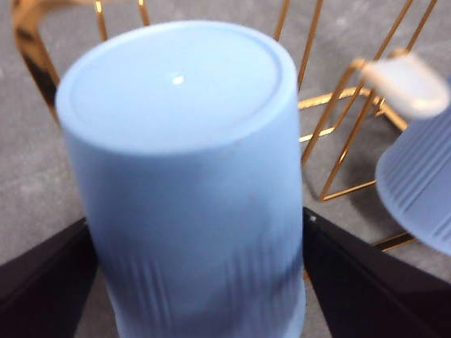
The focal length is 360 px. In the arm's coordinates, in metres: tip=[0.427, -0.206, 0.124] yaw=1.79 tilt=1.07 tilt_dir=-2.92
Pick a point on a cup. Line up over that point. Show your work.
Cup: pixel (183, 171)
Spot straight below the gripper: (200, 221)
Error right in the image ≈ -0.003 m
Error up in the image ≈ -0.023 m (as if seen from straight overhead; perspective puts the point's pixel above the landing spot)
Image right, in the arm's axes = (cos(yaw), sin(yaw)) = (cos(1.79), sin(1.79)) = (-0.217, 0.976)
Image up, in the arm's axes = (-sin(yaw), cos(yaw)) = (-0.976, -0.217)
Move = error right · image right + error up · image up = -0.003 · (-0.217, 0.976) + (-0.023) · (-0.976, -0.217) = (0.023, 0.002) m
New position = tip + move = (0.427, -0.206) + (0.023, 0.002) = (0.450, -0.204) m
Distance to move = √(0.023² + 0.002²) = 0.023 m
Lined up already (within 0.02 m)? 0.023 ≥ 0.02, so no
